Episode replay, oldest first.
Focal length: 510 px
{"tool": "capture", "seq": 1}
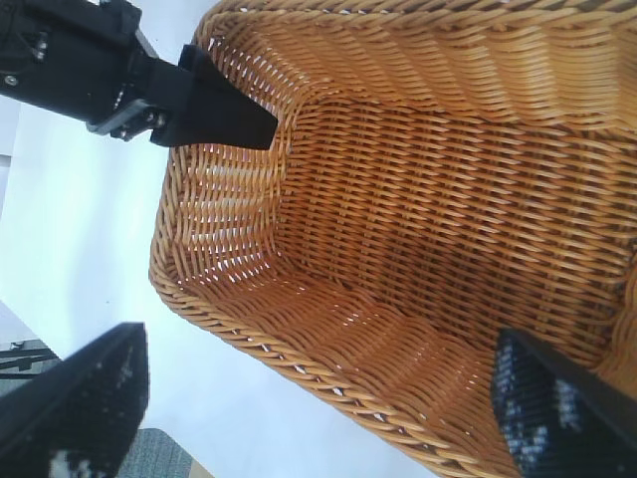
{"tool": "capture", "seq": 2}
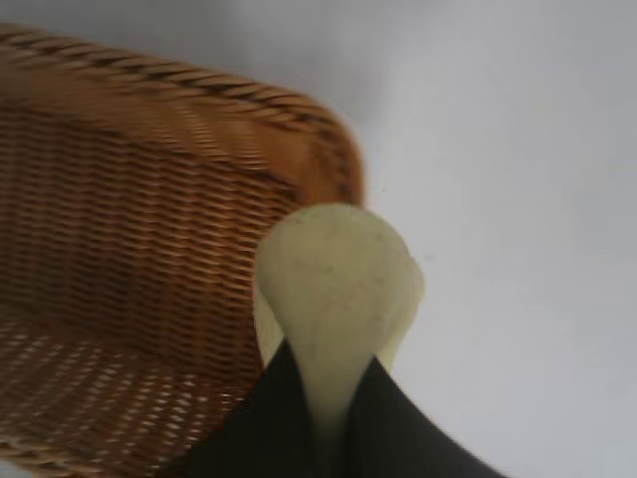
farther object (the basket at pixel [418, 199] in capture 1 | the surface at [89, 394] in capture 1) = The basket at pixel [418, 199] in capture 1
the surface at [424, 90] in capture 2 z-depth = 30.5 cm
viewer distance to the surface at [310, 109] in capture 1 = 34.9 cm
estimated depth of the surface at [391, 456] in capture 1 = 31.4 cm
